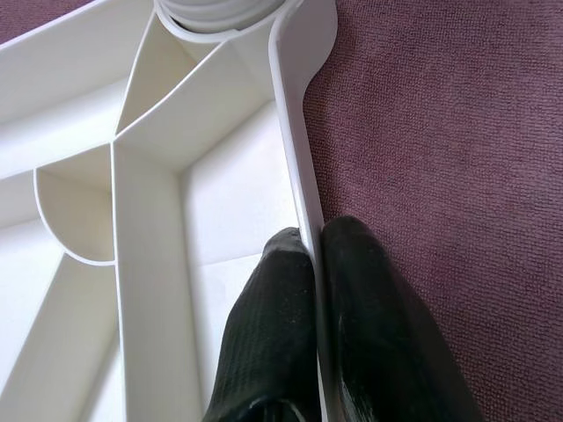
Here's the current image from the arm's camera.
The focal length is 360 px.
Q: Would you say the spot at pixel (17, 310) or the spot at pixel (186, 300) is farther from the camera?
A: The spot at pixel (17, 310).
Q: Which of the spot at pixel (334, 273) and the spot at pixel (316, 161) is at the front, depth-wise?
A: The spot at pixel (334, 273).
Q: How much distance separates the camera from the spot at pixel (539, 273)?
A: About 9.1 cm.
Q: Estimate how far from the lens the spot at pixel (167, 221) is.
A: About 13.7 cm.
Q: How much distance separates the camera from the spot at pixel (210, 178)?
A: About 13.9 cm.
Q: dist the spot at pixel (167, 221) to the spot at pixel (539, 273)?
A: About 11.9 cm.
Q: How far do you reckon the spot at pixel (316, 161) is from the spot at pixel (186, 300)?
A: About 6.9 cm.
